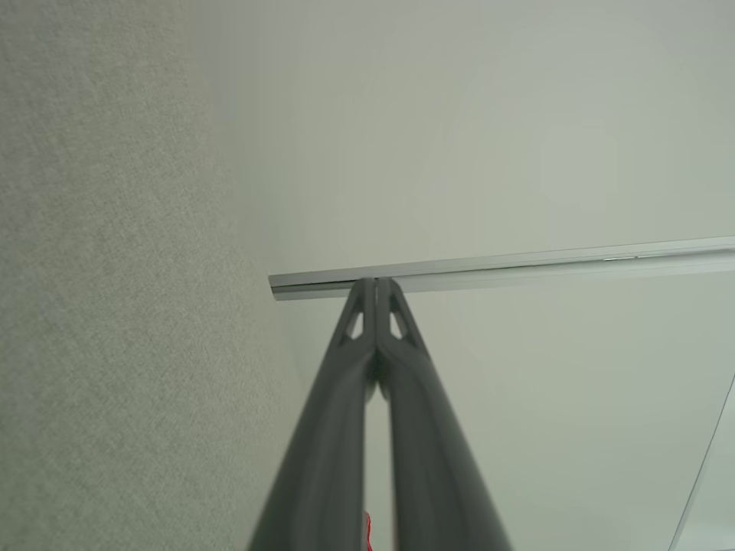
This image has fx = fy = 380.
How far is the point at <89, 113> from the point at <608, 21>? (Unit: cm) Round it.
68 cm
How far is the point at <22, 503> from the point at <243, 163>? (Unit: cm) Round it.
61 cm
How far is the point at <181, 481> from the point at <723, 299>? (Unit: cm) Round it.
93 cm
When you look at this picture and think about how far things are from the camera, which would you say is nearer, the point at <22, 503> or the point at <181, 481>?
the point at <22, 503>
